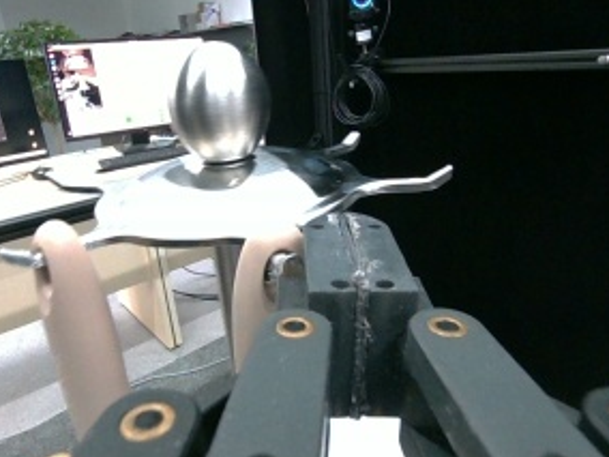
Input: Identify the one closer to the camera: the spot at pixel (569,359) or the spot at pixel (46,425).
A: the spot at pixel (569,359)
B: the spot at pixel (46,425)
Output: A
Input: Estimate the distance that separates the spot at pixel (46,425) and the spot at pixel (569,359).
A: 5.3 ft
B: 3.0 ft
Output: A
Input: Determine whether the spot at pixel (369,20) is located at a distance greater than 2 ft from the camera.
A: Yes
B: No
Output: A
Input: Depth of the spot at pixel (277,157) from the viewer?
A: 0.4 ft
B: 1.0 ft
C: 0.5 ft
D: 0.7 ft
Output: C
